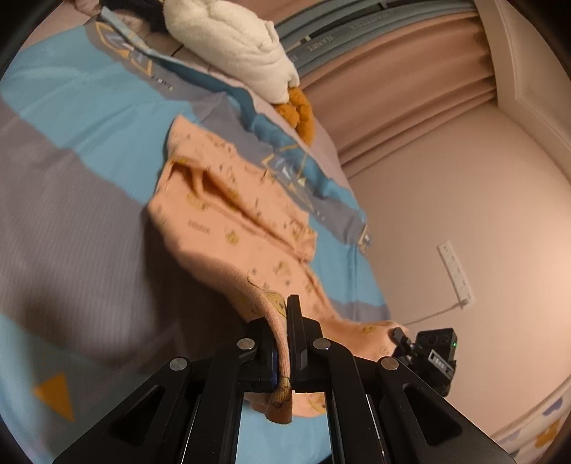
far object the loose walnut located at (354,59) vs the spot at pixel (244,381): loose walnut not visible
viewer distance to the spot at pixel (275,137): 53.9 centimetres
peach garment (x, y): (228,221)
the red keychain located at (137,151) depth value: red keychain not found
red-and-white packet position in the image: not in the image
depth reading for the spot at pixel (201,160): 25.0 centimetres
